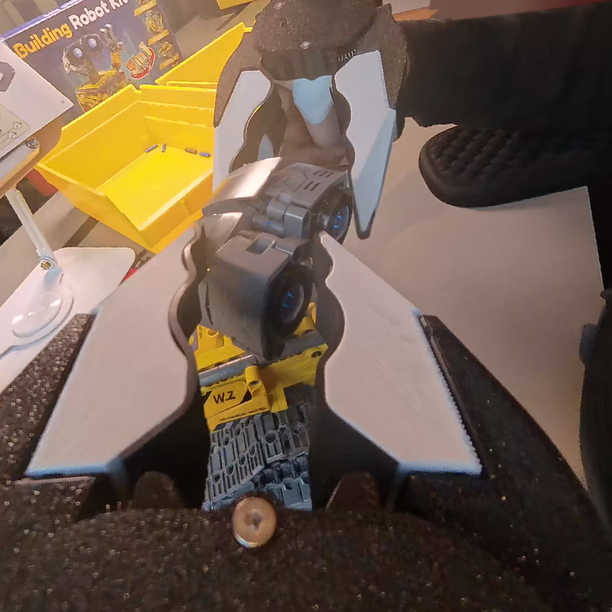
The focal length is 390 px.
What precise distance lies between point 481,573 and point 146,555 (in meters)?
0.041

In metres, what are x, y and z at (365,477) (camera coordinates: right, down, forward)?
(0.009, 0.026, 0.065)

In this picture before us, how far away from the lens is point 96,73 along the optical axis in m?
0.591

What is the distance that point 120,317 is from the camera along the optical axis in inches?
3.52

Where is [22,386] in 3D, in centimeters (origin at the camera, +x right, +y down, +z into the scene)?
(-5.5, 1.5, 7.1)

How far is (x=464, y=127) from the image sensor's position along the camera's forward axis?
0.426 metres

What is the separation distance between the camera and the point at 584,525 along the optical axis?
63 millimetres

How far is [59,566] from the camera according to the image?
1.87 inches

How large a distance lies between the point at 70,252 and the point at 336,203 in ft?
1.572

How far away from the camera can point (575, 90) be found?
1.061ft

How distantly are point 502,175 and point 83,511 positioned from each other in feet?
1.327

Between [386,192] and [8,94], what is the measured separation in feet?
1.290

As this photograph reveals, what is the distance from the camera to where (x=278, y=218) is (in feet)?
0.483

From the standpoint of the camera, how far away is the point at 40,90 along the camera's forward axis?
35.8 cm

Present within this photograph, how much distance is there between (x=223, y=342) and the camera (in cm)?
21.1

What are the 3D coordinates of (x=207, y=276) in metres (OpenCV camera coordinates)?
(-0.037, -0.011, 0.138)
